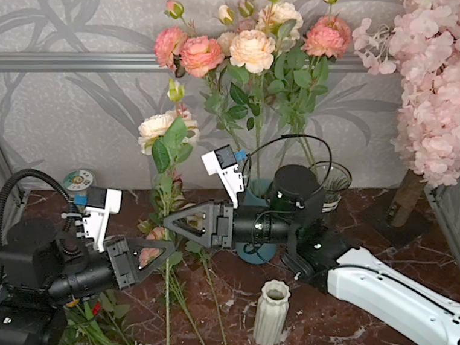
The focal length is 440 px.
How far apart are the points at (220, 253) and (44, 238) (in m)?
0.627
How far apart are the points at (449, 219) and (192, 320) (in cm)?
78.2
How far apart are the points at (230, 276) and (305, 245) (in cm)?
45.1
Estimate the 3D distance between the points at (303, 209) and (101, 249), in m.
0.273
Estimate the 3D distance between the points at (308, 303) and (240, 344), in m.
0.187
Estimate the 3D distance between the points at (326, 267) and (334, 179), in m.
0.473
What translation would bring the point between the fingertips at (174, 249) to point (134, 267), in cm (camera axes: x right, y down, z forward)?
-5.2, 2.4, -3.3
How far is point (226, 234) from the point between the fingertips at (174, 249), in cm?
8.3
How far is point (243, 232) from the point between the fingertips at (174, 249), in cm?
10.4
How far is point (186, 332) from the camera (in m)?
0.962
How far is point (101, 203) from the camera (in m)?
0.612
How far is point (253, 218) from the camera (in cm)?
64.1
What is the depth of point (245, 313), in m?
0.993
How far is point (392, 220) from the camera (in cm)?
113.4
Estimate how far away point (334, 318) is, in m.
0.988
